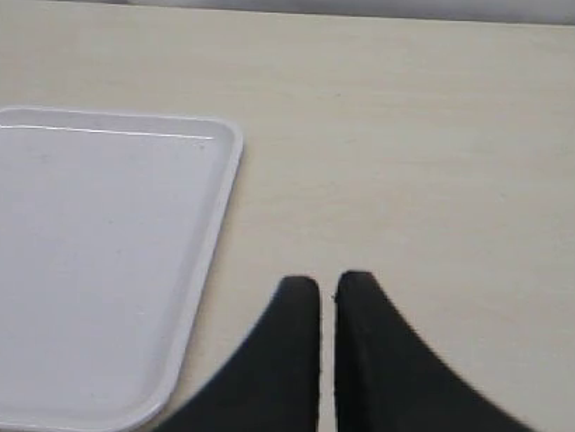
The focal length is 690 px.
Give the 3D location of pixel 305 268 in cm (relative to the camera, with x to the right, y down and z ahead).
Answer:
(1.0, 3.1, 40.7)

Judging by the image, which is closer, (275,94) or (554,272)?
(554,272)

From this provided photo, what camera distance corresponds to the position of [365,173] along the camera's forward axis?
0.481m

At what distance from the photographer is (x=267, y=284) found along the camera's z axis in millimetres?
396

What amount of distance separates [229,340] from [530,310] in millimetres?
166

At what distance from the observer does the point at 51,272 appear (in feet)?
1.315

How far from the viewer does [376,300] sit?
0.342 feet

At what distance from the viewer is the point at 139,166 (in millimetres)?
479

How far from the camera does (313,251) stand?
418mm

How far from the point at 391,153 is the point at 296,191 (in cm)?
8.4

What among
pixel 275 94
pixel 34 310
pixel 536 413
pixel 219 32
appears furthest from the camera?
pixel 219 32

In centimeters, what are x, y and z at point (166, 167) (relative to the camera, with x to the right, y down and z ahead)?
(-8.4, -3.4, 48.0)

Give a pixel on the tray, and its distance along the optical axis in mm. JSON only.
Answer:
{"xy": [38, 262], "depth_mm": 407}

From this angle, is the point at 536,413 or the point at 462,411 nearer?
the point at 462,411

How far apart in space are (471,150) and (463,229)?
0.301ft

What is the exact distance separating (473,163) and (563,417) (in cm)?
20.6

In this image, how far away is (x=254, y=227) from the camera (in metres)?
0.434

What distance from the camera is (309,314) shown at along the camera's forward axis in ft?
0.329
